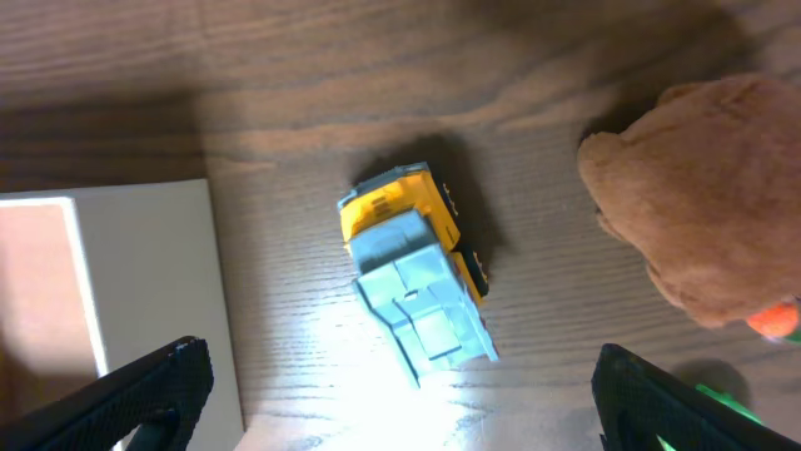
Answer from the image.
Side offset from my fingertips to the brown plush toy near (691, 177)? (in centimetres) 11.9 cm to the right
By how much should the gripper move forward to bring its tips level with the brown plush toy near (691, 177)? (in centimetres) approximately 8.5 cm
vertical offset of the brown plush toy near (691, 177) from the tool axis in the gripper's frame? (in centimetres) 2.1 cm up
